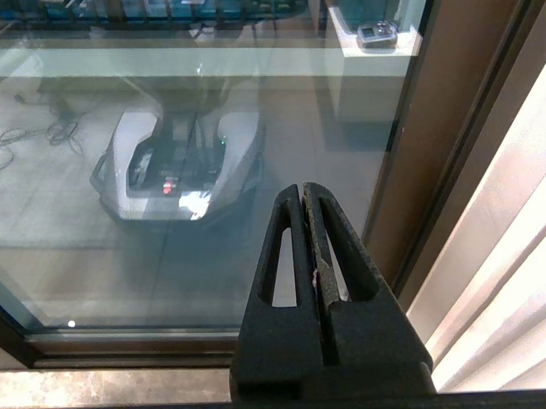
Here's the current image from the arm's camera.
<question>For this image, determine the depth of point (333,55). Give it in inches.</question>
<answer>About 21.2 in.</answer>
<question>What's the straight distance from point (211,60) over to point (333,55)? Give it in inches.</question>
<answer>About 7.0 in.</answer>
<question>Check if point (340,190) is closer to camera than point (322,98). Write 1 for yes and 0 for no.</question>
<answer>0</answer>
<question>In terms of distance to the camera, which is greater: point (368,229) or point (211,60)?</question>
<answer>Point (368,229).</answer>
